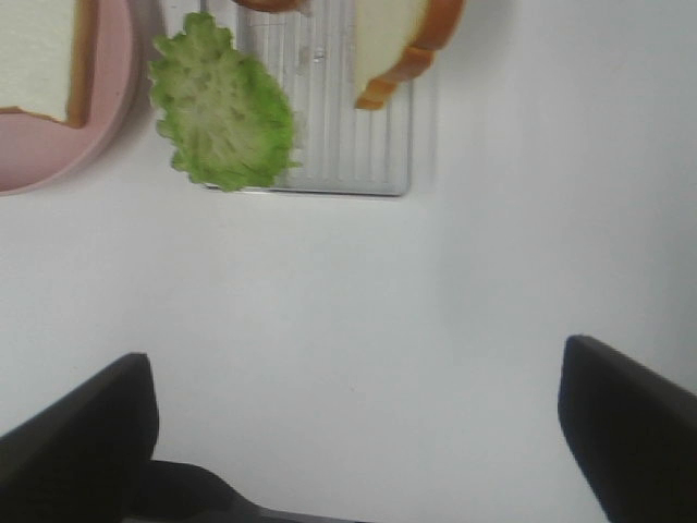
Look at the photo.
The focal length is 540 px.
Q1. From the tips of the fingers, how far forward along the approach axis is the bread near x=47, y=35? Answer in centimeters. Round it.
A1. approximately 29 centimeters

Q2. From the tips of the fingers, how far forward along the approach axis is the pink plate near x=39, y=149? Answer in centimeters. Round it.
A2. approximately 29 centimeters

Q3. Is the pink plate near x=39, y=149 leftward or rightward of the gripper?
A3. left

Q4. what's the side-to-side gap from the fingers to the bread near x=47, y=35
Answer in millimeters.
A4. 195 millimeters left

